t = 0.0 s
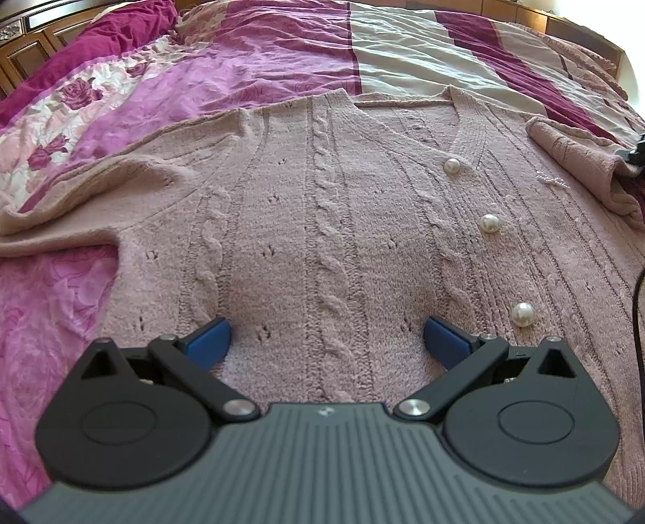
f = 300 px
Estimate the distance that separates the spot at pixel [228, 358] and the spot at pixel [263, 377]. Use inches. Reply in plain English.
Roughly 0.8in.
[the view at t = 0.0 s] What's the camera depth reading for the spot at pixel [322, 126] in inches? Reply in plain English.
10.8in from the camera.
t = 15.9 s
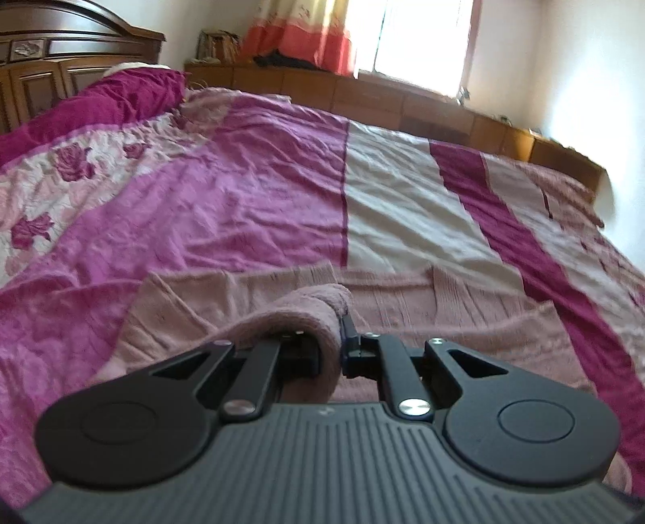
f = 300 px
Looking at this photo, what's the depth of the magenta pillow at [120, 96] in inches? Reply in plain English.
26.8in.
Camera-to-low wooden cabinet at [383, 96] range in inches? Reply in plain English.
The camera is 78.8in from the low wooden cabinet at [383, 96].
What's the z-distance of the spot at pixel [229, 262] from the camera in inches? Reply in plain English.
Maybe 13.8in.
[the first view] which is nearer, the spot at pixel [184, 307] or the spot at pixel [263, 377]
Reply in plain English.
The spot at pixel [263, 377] is the nearer one.
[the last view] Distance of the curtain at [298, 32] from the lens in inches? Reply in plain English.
Somewhere near 73.7in.
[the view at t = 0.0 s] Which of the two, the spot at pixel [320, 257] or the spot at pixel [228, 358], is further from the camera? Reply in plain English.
the spot at pixel [320, 257]
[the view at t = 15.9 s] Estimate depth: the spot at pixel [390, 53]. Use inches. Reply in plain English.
It's about 88.4in away.
